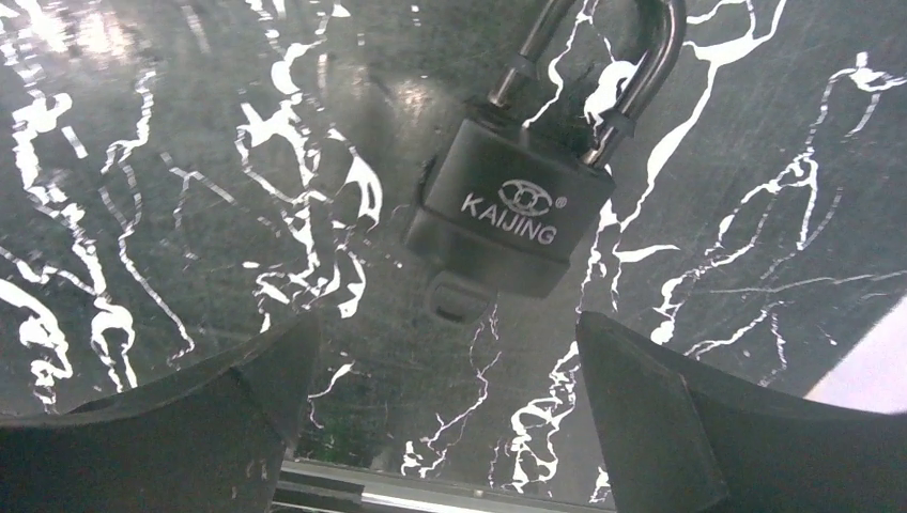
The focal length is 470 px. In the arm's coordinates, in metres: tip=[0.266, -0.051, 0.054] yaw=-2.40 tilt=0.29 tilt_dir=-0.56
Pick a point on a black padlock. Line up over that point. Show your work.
Black padlock: at (511, 195)
Going straight down, the gripper lands at: (453, 280)
Offset right in the image: about 0.018 m
Offset up in the image: about 0.038 m
Image right, in the arm's axes = (cos(yaw), sin(yaw)) = (cos(-2.40), sin(-2.40)) = (-0.737, -0.675)
Image up, in the arm's axes = (-sin(yaw), cos(yaw)) = (0.675, -0.737)
Move = offset right * image right + offset up * image up = 0.018 * (-0.737, -0.675) + 0.038 * (0.675, -0.737) = (0.012, -0.040) m
Target = tip + move = (0.266, -0.051) + (0.012, -0.040) = (0.278, -0.091) m
Length of the move = sqrt(0.012^2 + (-0.040)^2) = 0.042 m
Lined up before moving (within 0.02 m)? 0.042 >= 0.02, so no
